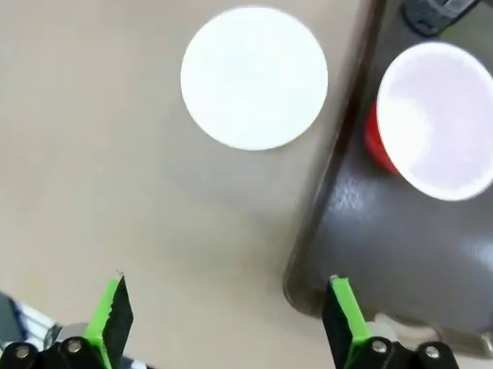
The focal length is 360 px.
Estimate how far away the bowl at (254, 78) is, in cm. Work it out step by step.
Real span: about 11.3 cm
Opposite edges: (180, 78), (328, 78)
Span in the image = 328 - 180 = 148 px
Depth = focal length * real span / span in the image = 360 * 11.3 / 148 = 27.5 cm
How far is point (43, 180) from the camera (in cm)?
33.7
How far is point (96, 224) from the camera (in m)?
0.33
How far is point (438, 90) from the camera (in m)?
0.21
